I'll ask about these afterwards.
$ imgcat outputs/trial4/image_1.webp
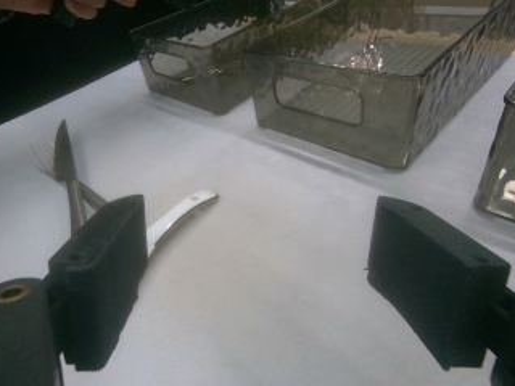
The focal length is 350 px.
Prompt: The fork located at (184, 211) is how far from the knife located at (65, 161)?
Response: about 17 centimeters

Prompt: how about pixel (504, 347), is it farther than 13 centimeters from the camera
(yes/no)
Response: no

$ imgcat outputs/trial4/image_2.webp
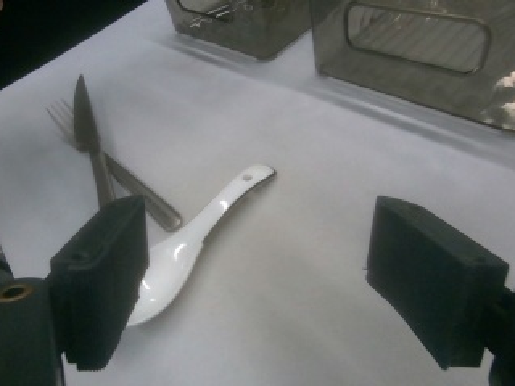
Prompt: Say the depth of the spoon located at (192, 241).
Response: about 20 centimeters

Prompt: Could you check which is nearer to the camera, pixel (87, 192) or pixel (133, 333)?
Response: pixel (133, 333)

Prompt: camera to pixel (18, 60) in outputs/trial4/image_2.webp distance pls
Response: about 91 centimeters

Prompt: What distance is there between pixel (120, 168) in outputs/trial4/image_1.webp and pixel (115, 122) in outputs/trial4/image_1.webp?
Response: about 10 centimeters

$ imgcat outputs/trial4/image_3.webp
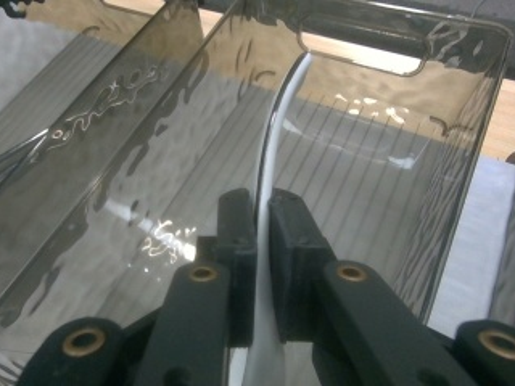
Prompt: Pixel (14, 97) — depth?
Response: about 30 centimeters

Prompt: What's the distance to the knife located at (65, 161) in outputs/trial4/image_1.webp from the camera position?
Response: about 34 centimeters

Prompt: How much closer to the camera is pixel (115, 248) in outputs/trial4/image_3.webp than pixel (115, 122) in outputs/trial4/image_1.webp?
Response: 21 centimeters

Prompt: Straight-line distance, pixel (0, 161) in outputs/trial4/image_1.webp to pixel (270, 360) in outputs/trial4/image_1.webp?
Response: about 38 centimeters

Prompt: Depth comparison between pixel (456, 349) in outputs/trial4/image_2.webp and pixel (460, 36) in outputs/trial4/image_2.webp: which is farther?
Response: pixel (460, 36) in outputs/trial4/image_2.webp

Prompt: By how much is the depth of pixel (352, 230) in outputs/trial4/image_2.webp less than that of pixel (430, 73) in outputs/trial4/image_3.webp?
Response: 4 centimeters

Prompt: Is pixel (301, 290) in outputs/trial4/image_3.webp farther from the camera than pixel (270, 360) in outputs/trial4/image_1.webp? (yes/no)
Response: no

